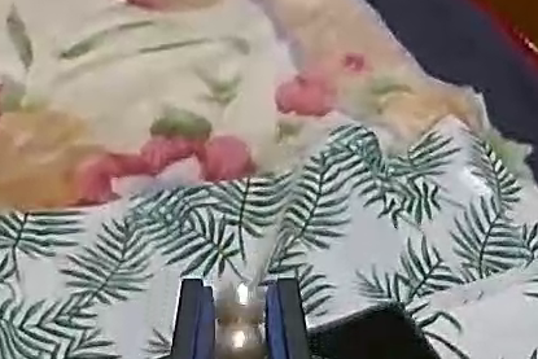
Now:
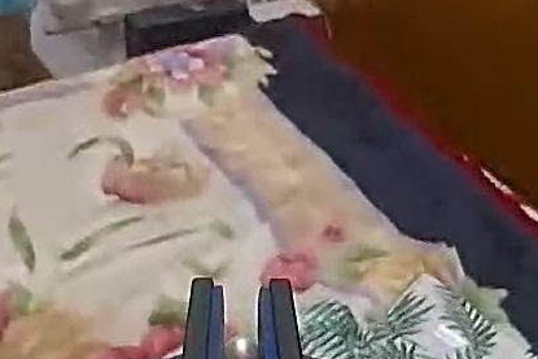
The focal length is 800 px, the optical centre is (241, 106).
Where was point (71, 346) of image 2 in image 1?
[66, 149]
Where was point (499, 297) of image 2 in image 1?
[524, 151]
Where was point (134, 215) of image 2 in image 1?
[143, 20]
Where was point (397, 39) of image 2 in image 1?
out of view
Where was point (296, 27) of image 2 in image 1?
out of view
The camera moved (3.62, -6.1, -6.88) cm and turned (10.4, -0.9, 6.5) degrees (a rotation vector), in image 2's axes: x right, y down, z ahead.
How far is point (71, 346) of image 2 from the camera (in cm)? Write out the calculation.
Match in image 1: (66, 149)
Lens distortion: too large to triangulate
Depth ≈ 82.6 cm
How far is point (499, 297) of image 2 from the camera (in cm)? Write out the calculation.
Match in image 1: (524, 151)
Lens distortion: too large to triangulate
Depth ≈ 90.7 cm
